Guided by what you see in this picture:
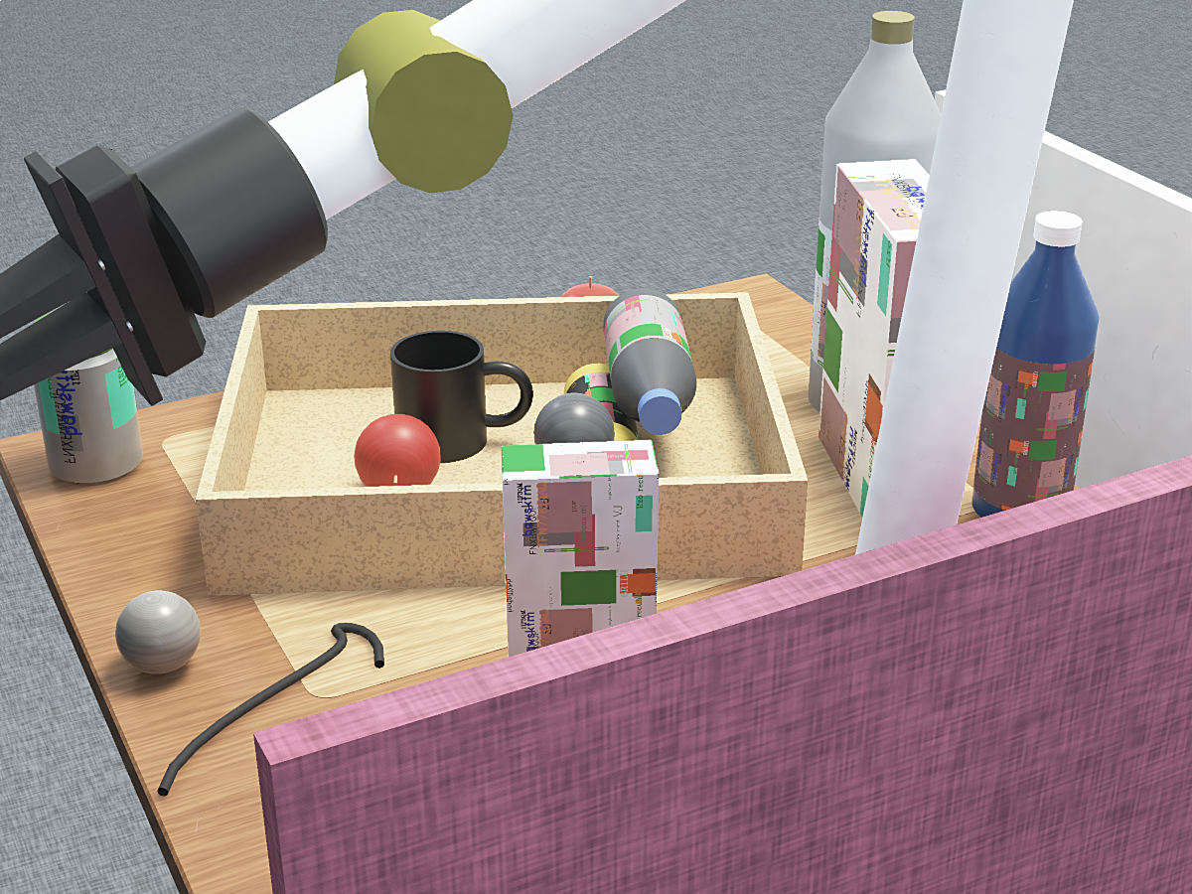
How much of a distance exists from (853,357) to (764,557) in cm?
16.7

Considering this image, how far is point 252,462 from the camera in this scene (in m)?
1.343

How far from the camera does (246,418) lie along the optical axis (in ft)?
4.363

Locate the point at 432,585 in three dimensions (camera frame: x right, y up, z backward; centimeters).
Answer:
(-11.0, -9.3, -119.9)

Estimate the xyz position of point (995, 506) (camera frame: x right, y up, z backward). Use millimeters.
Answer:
(283, -42, -1261)

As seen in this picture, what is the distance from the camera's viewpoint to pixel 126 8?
17.370 ft

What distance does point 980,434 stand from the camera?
4.139 ft

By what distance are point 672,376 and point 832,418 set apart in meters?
0.143

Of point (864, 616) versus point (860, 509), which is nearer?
point (864, 616)

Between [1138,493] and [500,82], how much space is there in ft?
1.067

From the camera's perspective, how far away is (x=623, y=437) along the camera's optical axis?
1.276m

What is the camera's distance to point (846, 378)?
4.228ft

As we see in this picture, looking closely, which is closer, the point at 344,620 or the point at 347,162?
the point at 347,162

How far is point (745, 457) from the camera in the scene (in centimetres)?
134.8

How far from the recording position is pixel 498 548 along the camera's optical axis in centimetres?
118.8

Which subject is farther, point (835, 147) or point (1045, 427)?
point (835, 147)

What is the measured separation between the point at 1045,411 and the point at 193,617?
0.580 meters
